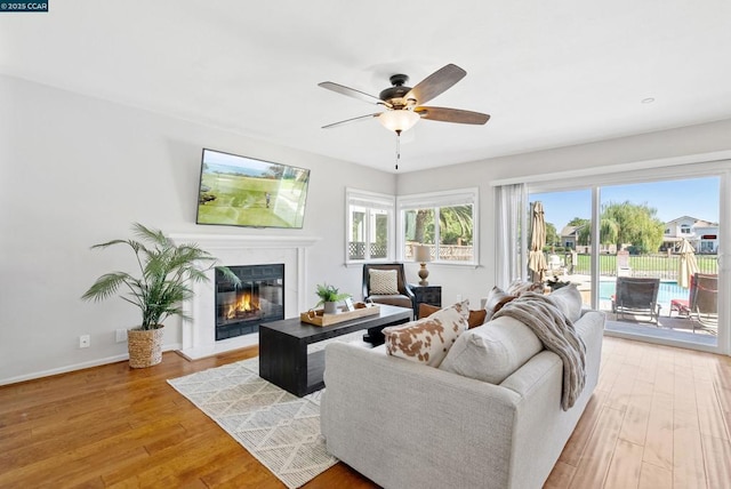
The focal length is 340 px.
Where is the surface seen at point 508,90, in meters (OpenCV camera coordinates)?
(1.24, -1.33, 2.96)

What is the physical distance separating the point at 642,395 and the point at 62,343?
4.98m

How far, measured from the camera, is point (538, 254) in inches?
193

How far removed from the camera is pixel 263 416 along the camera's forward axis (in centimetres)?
237

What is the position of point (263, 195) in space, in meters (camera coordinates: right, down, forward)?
(-1.29, -0.61, 4.32)

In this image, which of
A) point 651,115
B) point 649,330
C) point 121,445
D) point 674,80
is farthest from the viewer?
point 649,330

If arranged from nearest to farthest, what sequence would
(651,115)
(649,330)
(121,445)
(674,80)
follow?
1. (121,445)
2. (674,80)
3. (651,115)
4. (649,330)

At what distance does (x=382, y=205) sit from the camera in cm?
622

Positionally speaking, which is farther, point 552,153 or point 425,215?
point 425,215

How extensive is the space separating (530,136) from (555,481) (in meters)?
3.64

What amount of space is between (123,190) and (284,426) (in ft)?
9.18

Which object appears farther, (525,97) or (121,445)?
(525,97)

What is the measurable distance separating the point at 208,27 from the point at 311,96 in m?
1.09

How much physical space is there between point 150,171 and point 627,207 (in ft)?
18.3

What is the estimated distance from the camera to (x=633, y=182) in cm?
419

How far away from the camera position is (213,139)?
13.1ft

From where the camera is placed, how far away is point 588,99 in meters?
3.11

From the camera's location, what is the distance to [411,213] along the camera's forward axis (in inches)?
251

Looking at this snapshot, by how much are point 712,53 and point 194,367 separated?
484 cm

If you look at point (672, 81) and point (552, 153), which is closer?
point (672, 81)

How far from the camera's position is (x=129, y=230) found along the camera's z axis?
11.3 feet

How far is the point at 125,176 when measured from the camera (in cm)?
340

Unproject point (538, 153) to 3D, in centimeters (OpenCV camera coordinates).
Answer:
(243, -127, 480)
